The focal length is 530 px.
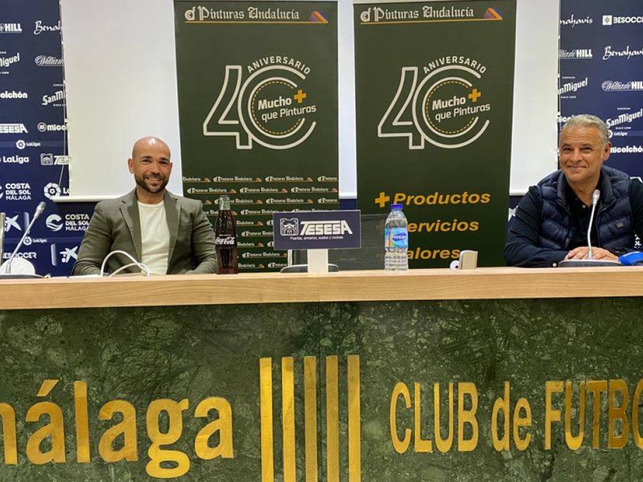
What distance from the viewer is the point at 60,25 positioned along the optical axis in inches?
141

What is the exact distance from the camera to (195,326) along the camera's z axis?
128cm

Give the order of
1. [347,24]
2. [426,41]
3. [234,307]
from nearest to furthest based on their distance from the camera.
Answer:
[234,307]
[426,41]
[347,24]

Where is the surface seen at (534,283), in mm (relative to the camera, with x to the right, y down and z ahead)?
(512, 102, 1274)

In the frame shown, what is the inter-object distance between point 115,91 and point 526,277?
321cm

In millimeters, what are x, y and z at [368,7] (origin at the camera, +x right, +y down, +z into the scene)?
(235, -1168, 2649)

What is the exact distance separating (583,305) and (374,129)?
1632mm

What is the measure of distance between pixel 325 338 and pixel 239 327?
211mm

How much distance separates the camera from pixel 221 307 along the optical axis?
50.3 inches

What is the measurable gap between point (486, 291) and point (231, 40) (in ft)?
6.75

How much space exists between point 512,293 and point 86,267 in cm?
190

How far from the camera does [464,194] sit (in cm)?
277

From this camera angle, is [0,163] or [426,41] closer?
[426,41]

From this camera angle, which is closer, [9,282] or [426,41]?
[9,282]

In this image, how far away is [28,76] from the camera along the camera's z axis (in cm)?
363

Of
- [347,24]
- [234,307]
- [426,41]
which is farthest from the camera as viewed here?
[347,24]

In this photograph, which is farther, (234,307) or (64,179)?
(64,179)

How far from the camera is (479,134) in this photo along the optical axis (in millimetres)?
2729

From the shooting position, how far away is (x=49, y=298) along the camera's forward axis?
4.05ft

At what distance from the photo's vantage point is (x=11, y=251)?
3.80 metres

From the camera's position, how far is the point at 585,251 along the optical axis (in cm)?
190

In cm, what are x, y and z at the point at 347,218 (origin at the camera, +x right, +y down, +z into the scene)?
(7, -6, 136)

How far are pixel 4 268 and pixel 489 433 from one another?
149 centimetres
